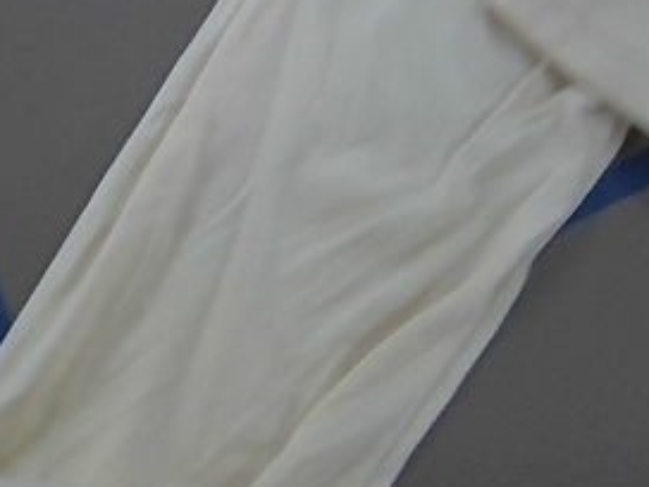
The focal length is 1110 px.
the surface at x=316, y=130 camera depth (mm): 338
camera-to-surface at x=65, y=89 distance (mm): 344
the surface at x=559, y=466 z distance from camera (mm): 322
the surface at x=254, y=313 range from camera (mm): 330
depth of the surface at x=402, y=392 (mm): 324
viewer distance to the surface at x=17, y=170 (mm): 341
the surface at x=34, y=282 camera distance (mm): 336
